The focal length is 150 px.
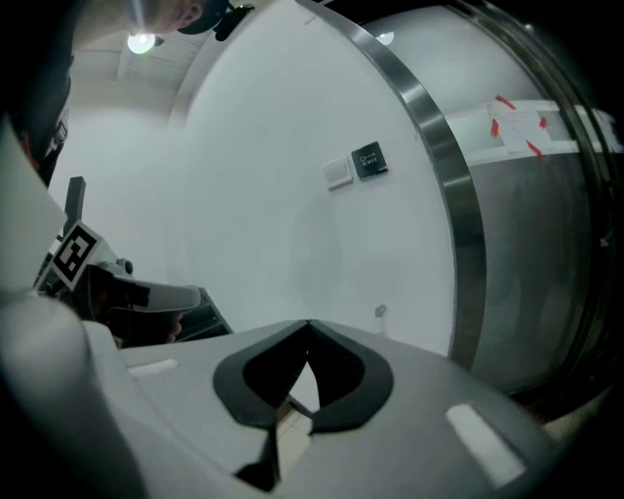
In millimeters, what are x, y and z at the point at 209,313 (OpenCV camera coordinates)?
(-985, 628, 1161)

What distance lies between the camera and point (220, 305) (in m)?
1.143

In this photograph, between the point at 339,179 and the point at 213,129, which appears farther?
the point at 213,129

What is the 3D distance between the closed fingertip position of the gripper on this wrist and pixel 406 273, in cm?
36.5

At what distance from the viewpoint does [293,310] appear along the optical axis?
619 mm

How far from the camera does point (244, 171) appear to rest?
693 mm

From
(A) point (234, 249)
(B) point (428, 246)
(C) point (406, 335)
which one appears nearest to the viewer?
(B) point (428, 246)

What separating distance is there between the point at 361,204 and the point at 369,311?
1.094ft

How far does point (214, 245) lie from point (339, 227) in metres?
1.010

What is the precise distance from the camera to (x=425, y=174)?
0.976 ft

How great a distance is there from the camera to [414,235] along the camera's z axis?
0.337m

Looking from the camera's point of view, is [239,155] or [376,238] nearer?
[376,238]

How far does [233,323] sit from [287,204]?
3.566ft

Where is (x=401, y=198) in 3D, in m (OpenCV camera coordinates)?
(0.233, -0.130, 0.344)

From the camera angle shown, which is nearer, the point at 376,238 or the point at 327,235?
the point at 376,238

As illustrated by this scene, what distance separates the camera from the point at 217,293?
3.695ft

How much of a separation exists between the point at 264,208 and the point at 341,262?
0.419 m

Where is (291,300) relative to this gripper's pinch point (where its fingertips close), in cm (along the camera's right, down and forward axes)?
(-8.9, 18.1, 51.5)

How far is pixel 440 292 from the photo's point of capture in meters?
0.309

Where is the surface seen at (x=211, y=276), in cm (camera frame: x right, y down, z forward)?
(-90.4, 25.7, 114.4)

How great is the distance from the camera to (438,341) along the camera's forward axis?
1.020ft

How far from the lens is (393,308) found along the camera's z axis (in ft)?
1.272

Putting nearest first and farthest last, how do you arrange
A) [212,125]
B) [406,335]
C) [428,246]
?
[428,246] → [406,335] → [212,125]

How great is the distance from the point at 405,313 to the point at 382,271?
0.145 metres

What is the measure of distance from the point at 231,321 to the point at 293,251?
984 millimetres

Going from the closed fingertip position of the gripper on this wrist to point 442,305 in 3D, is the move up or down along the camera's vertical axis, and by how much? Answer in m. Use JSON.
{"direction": "down", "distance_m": 0.105}

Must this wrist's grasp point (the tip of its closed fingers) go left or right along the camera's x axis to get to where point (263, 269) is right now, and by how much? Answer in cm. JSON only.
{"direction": "left", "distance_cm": 23.4}
